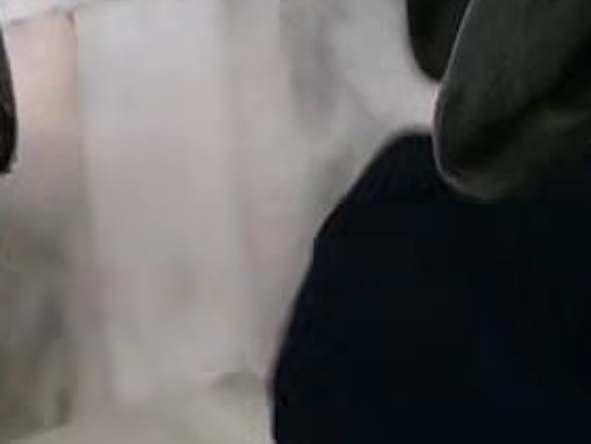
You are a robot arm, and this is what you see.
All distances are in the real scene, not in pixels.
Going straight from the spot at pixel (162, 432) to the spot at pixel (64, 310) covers 13.1 cm.
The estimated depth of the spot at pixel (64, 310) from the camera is 64.9 cm.
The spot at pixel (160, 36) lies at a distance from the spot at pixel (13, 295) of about 23.1 cm.
